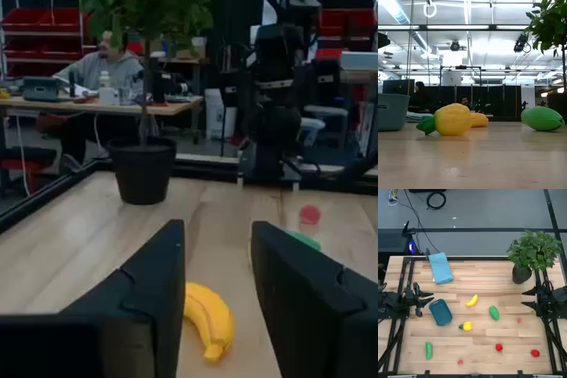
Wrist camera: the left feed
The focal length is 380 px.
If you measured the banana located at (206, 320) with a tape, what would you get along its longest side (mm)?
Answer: roughly 77 millimetres
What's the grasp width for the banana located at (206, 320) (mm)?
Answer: roughly 36 millimetres
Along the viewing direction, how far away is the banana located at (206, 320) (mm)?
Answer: roughly 338 millimetres
